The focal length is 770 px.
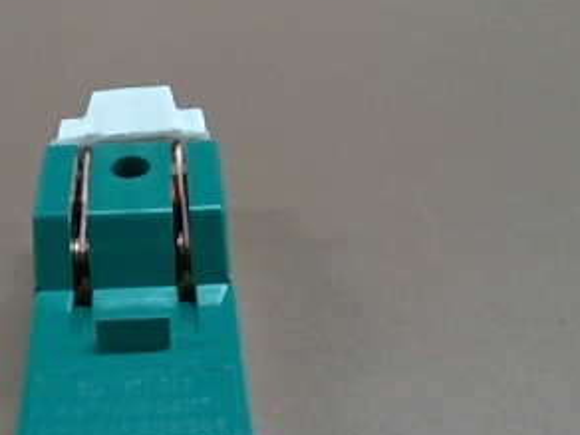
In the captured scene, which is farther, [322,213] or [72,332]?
[322,213]

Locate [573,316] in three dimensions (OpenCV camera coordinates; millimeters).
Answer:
(73, 26, 211)

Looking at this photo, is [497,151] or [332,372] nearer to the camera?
[332,372]

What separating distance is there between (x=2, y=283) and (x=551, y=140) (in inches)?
7.42

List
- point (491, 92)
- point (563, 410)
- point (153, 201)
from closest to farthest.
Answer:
point (153, 201)
point (563, 410)
point (491, 92)

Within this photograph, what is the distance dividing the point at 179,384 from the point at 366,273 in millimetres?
88

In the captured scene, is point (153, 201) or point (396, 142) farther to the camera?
point (396, 142)

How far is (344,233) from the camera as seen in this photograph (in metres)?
0.23

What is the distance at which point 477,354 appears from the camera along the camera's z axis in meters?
0.20

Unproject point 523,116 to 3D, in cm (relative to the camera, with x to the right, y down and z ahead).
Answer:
(8.3, -3.7, 28.9)

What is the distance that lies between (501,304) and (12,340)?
0.420ft

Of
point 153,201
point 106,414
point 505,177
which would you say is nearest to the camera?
point 106,414

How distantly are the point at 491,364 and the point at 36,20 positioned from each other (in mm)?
240

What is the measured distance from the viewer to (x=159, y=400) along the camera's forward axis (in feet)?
0.45

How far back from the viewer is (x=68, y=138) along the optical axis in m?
0.18

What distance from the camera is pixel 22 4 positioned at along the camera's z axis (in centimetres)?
33.9

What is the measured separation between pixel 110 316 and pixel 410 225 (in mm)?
115

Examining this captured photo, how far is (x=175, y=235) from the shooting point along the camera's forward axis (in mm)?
161

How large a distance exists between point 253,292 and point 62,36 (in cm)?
16.9

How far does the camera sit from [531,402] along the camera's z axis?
0.19 m

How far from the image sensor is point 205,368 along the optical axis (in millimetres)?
144

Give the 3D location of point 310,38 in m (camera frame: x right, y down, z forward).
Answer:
(0.008, -0.075, 0.327)

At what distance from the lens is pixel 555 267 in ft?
0.74
